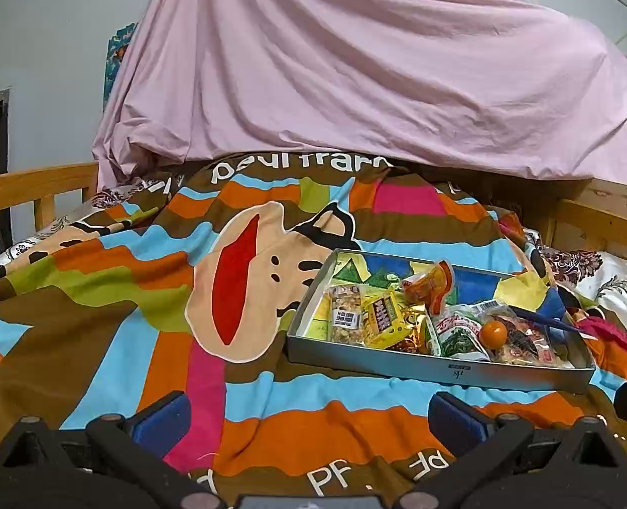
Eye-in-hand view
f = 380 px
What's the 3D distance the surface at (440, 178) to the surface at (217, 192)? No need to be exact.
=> Looks like 20 in.
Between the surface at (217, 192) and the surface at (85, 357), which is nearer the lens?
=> The surface at (85, 357) is closest.
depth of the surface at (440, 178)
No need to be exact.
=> Estimated at 32 in.
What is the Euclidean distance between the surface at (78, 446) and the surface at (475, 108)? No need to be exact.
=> The distance is about 33 in.
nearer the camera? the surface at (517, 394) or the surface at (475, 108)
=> The surface at (517, 394).
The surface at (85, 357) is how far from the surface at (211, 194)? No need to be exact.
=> My estimate is 17 in.
